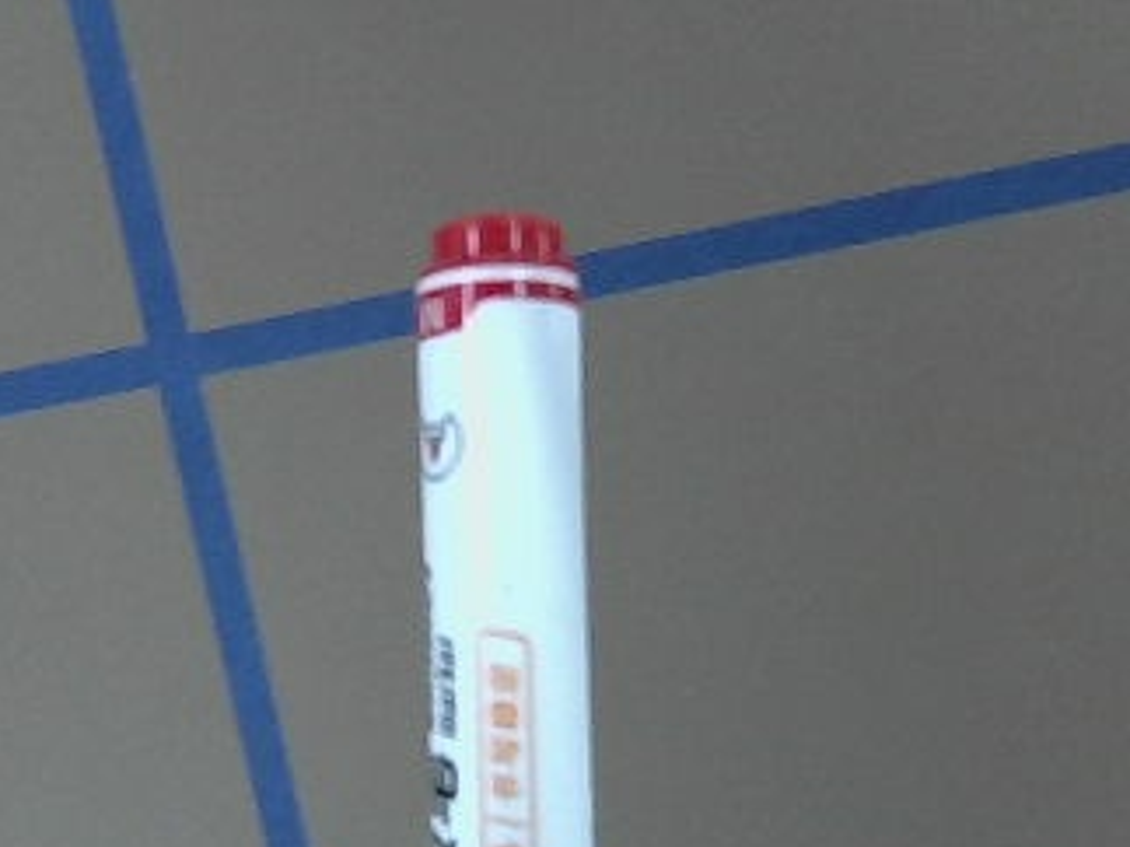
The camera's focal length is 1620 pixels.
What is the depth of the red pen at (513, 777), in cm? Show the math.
True size: about 1.4 cm
Opposite edges: (435, 781), (592, 775)
Size in the image = sqrt((592 - 435)^2 + (781 - 775)^2) = 157 px
Distance = focal length * true size / size in the image = 1620 * 1.4 / 157 = 14.4 cm
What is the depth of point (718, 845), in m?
0.367
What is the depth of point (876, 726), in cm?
36.0
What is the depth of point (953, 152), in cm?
34.2
